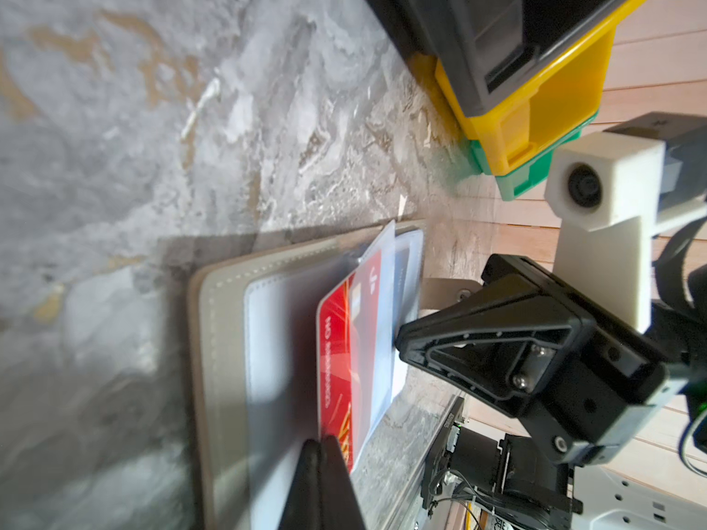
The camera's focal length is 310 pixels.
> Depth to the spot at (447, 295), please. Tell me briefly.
About 21.7 cm.
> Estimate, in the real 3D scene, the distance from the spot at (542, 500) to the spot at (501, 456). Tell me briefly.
Roughly 5.6 cm in a straight line.
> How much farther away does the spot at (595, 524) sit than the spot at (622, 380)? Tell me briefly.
The spot at (595, 524) is 19.4 cm farther back.
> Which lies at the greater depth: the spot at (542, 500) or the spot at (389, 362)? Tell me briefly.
The more distant is the spot at (542, 500).
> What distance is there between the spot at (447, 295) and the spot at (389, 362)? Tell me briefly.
Around 7.8 cm.
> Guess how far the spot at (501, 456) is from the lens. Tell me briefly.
Roughly 41.4 cm from the viewpoint.
